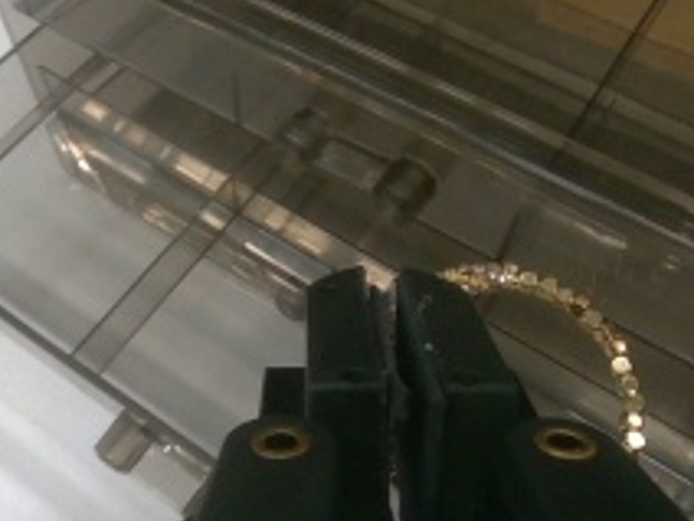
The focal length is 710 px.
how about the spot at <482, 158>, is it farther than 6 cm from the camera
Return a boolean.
true
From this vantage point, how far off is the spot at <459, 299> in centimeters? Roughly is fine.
Its depth is about 10 cm.
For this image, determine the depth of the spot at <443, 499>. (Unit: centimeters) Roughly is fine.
8 cm.
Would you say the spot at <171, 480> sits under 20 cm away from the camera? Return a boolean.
true
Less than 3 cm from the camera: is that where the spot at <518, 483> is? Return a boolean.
false
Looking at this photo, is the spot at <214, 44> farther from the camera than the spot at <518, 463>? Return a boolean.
true
